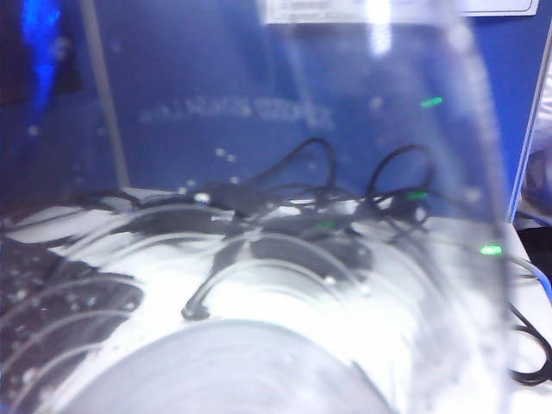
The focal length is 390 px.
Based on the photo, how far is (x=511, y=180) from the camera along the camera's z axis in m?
0.396

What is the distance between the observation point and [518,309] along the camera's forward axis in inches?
11.86

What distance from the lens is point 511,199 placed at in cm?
40.1
